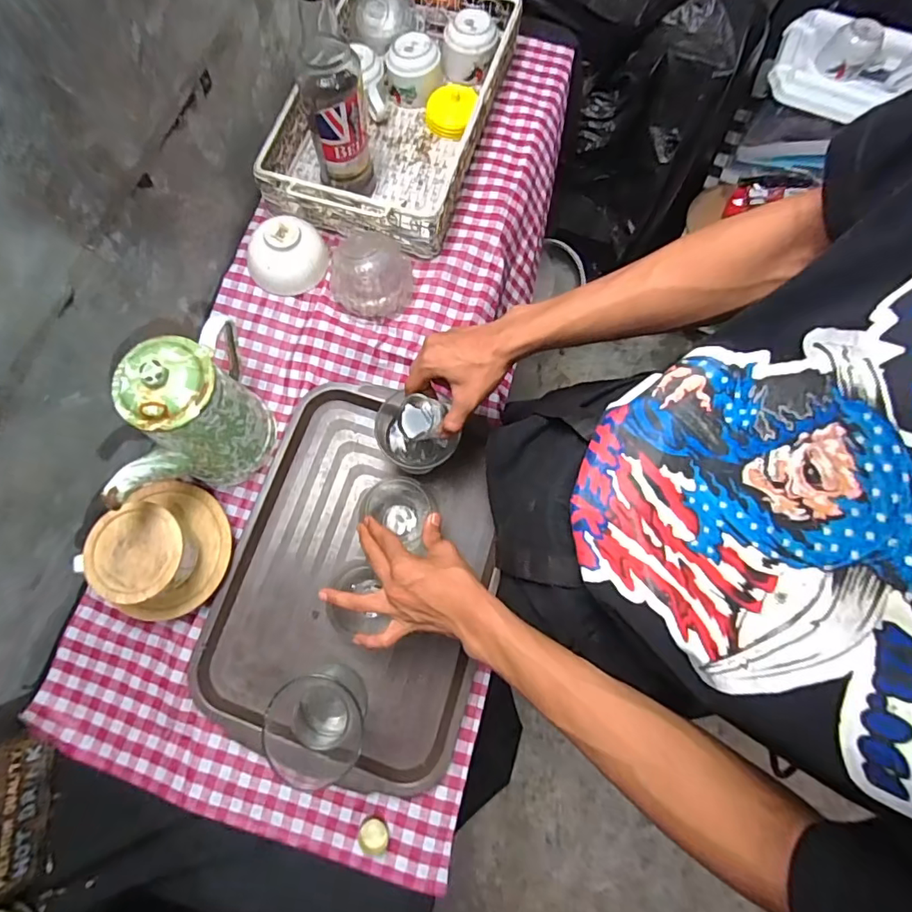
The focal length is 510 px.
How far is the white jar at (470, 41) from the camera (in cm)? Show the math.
Edges: (472, 5), (472, 85)
Real span ≈ 11.8 cm
Apparent span = 85 − 5 = 80 px
Depth = focal length × real span / apparent span = 510 × 11.8 / 80 = 75.2 cm
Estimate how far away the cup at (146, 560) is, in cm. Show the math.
Edges: (78, 558), (231, 558)
Real span ≈ 17.1 cm
Apparent span = 231 − 78 = 153 px
Depth = focal length × real span / apparent span = 510 × 17.1 / 153 = 57.0 cm
